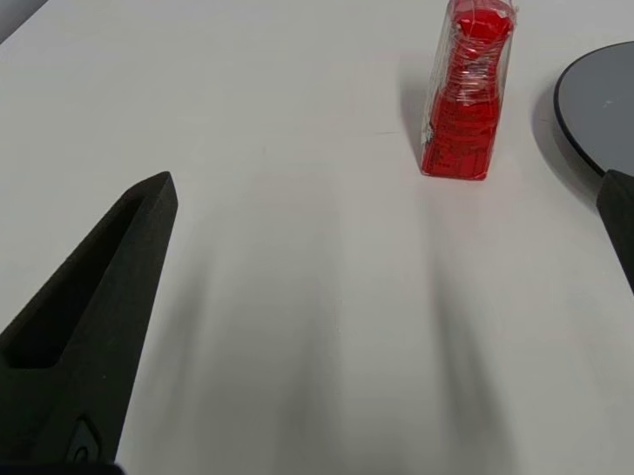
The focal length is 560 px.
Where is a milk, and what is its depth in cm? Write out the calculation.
Pixel: (468, 81)
Edges: (431, 74), (504, 88)
Span in the image = √((504 - 431)² + (88 - 74)²) = 74 px
Physical span ≈ 3.5 cm
Depth = focal length · physical span / span in the image = 560 · 3.5 / 74 = 26.5 cm
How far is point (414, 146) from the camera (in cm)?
31.8
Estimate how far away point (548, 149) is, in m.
0.320
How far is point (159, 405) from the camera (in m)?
0.196
